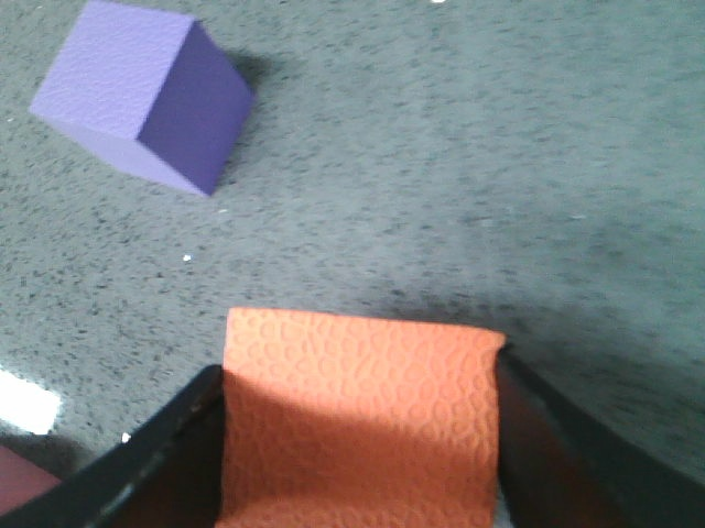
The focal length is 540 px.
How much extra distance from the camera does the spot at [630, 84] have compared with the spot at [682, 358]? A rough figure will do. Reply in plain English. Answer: About 37 millimeters further away.
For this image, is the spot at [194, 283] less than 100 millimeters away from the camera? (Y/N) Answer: N
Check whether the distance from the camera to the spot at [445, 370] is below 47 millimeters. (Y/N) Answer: N
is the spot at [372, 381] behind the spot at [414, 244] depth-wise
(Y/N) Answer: N
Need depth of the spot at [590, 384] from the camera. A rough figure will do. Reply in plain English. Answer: Depth: 200 millimeters.
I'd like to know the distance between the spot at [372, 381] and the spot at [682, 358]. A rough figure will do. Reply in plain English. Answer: Looks like 147 millimeters.
